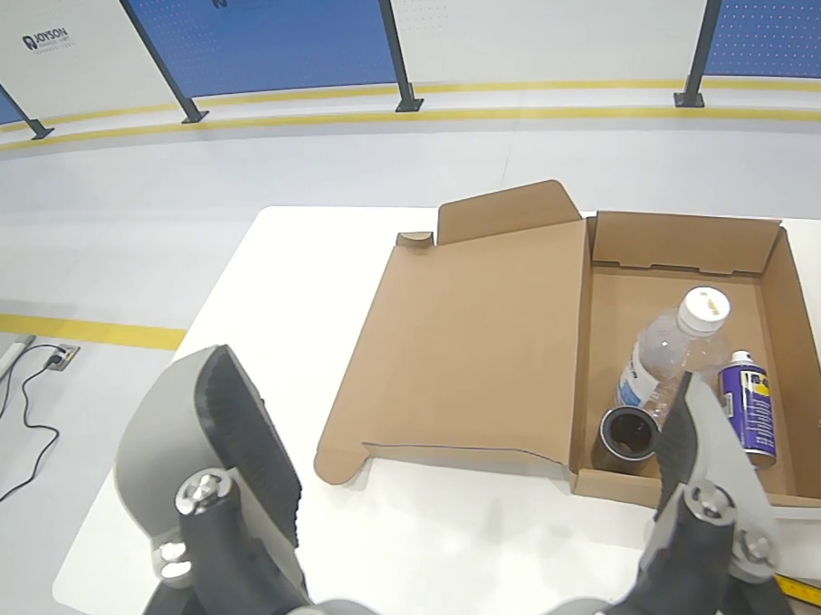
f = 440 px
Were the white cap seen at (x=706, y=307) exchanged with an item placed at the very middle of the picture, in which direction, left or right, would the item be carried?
right
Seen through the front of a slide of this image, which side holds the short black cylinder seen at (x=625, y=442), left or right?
right
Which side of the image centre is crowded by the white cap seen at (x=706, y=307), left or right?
right
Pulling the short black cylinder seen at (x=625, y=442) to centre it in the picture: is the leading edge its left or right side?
left
